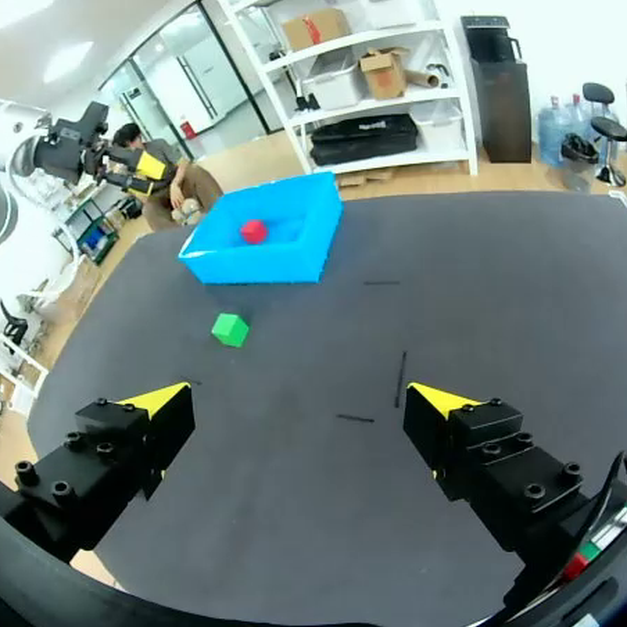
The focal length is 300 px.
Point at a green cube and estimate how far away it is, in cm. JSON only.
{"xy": [230, 328], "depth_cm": 35.2}
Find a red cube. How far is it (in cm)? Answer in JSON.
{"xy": [255, 233], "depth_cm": 47.4}
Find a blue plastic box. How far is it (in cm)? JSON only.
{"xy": [279, 261], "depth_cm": 37.0}
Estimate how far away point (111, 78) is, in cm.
263.1
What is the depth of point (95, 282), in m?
2.636
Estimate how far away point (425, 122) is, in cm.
141.5
